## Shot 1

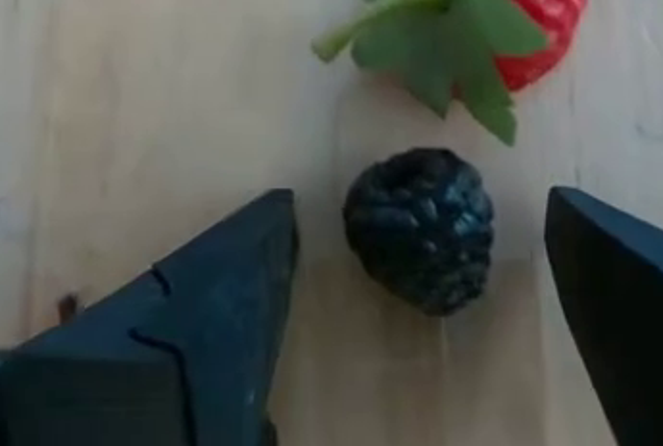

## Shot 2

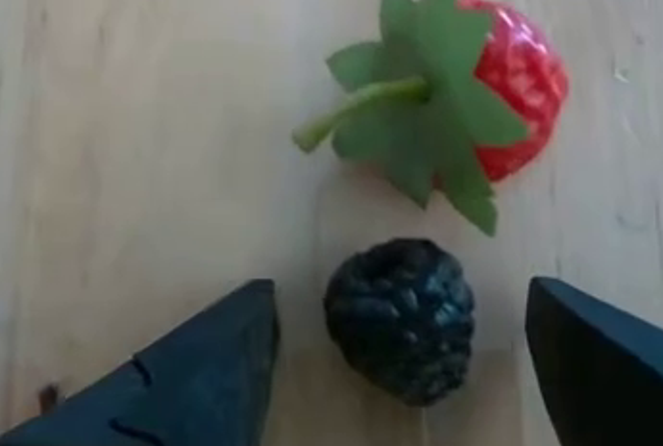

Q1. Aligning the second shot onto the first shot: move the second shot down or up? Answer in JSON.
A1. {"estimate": "up"}

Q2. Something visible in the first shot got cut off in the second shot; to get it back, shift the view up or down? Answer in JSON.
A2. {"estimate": "down"}

